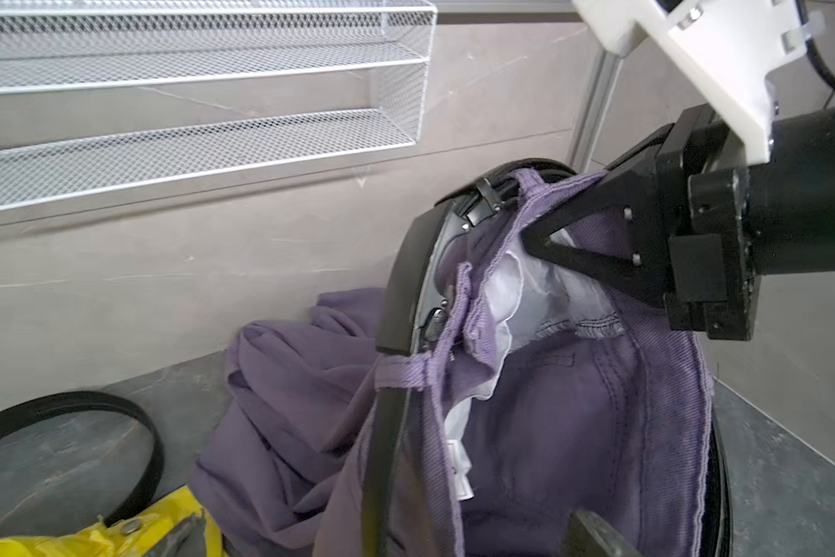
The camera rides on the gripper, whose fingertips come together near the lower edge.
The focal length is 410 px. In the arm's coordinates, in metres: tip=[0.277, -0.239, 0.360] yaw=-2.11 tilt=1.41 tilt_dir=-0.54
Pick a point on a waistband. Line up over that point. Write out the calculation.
Waistband: pixel (670, 389)
Where the gripper would land: below the image
Offset right in the image ~ 0.147 m
Offset up in the image ~ 0.102 m
Image right, in the arm's axes = (cos(yaw), sin(yaw)) = (cos(-2.11), sin(-2.11)) = (-0.513, -0.858)
Image up, in the arm's axes = (-sin(yaw), cos(yaw)) = (0.858, -0.513)
Move = offset right * image right + offset up * image up = 0.147 * (-0.513, -0.858) + 0.102 * (0.858, -0.513) = (0.012, -0.178) m
Target = tip + move = (0.277, -0.239) + (0.012, -0.178) = (0.289, -0.417) m
Distance to move = sqrt(0.012**2 + (-0.178)**2) = 0.178 m
Lined up before moving (within 0.02 m)? 0.178 >= 0.02, so no
